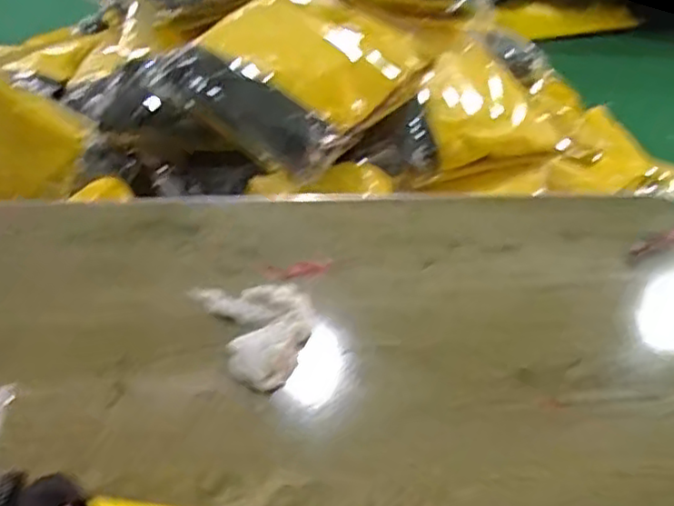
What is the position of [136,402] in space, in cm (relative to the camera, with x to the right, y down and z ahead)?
(-16.0, 12.0, 52.4)

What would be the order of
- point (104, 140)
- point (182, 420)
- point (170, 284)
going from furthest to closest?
point (104, 140)
point (170, 284)
point (182, 420)

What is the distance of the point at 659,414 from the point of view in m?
0.505

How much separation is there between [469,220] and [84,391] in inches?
15.81

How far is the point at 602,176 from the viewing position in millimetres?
1257

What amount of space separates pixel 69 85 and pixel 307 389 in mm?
730

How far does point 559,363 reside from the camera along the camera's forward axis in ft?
1.795

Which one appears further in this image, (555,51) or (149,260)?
(555,51)

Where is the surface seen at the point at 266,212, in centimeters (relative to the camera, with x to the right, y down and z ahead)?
(-7.3, -4.2, 68.3)

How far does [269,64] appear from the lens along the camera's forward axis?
2.518 ft

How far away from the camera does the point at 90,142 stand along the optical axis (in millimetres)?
853

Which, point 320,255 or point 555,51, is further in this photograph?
point 555,51

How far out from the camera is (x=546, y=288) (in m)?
0.616

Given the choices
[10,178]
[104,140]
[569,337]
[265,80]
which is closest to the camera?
[569,337]

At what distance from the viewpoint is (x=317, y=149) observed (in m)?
0.738

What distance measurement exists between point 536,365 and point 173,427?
29.6 cm

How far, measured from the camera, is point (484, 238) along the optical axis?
66.5cm

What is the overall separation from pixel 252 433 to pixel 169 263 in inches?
8.86

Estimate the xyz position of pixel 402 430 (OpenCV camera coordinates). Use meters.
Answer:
(0.050, 0.134, 0.503)

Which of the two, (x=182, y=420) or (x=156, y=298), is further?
(x=156, y=298)

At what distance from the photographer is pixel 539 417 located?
508 mm

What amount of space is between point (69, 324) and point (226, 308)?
0.157 metres

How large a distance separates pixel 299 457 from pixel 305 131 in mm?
388
